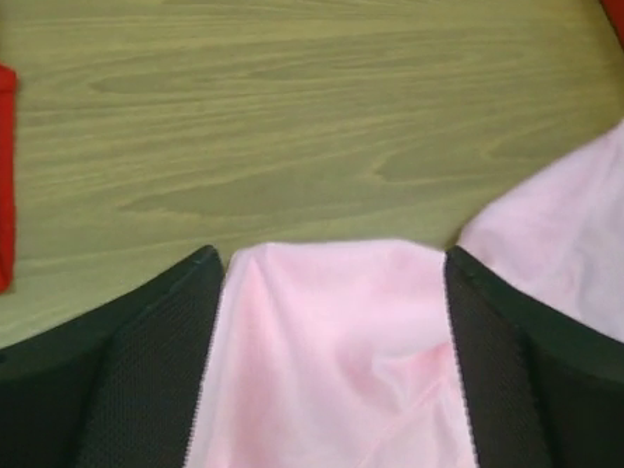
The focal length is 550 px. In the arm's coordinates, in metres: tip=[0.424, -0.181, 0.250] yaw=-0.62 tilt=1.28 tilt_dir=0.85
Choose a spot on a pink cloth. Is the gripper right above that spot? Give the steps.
Pink cloth: pixel (331, 415)
Where the gripper would land: (229, 348)
Error right in the image ≈ 0.071 m
Error up in the image ≈ -0.040 m
Image right, in the arm's axes = (cos(yaw), sin(yaw)) = (cos(-0.62), sin(-0.62)) = (0.814, -0.581)
Image up, in the arm's axes = (-sin(yaw), cos(yaw)) = (0.581, 0.814)
Move = error right × image right + error up × image up = 0.071 × (0.814, -0.581) + (-0.040) × (0.581, 0.814) = (0.035, -0.074) m
New position = tip + move = (0.424, -0.181) + (0.035, -0.074) = (0.459, -0.255) m
Distance to move = √(0.035² + (-0.074)²) = 0.082 m
Lined up (within 0.02 m)? 0.082 ≥ 0.02, so no
